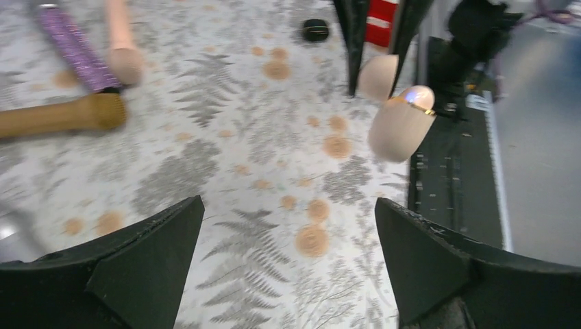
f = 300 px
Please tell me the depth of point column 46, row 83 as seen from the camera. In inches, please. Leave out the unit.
16.8
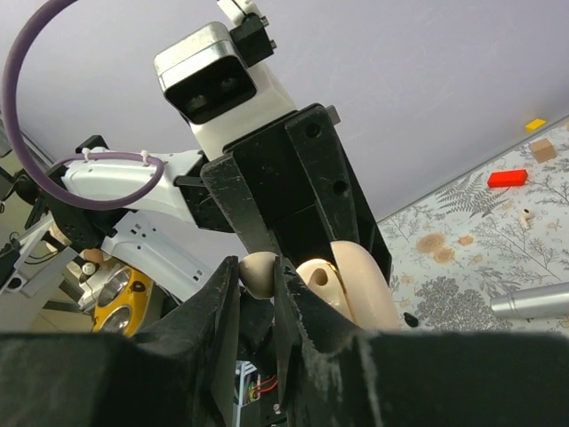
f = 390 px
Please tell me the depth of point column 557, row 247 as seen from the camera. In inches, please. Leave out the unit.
19.6
